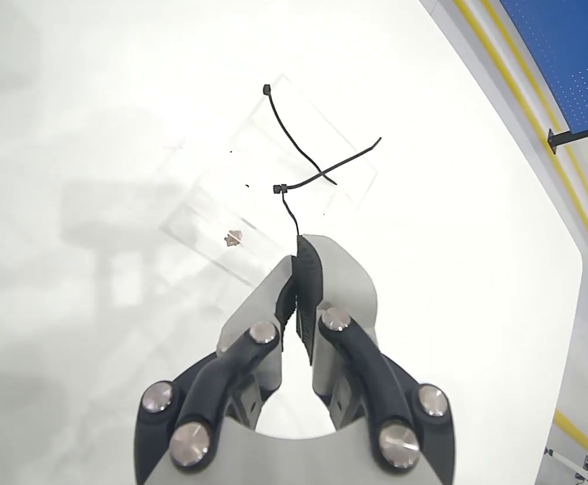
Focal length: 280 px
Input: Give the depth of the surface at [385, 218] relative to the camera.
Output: 26.9 cm.
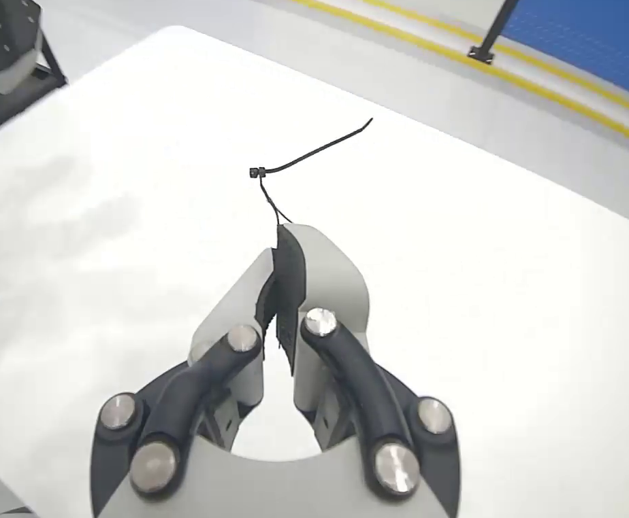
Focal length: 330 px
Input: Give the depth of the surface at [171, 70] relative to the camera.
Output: 45.9 cm.
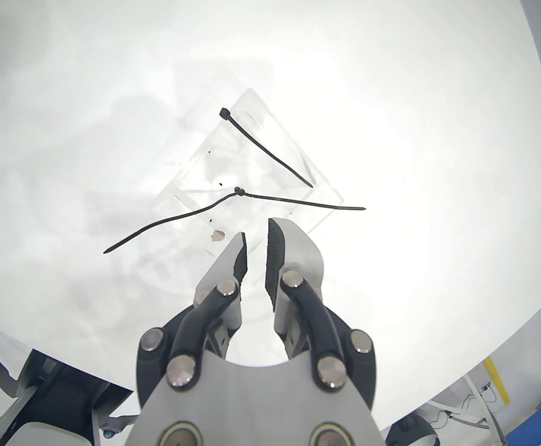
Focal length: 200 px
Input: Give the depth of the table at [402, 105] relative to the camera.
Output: 17.1 cm.
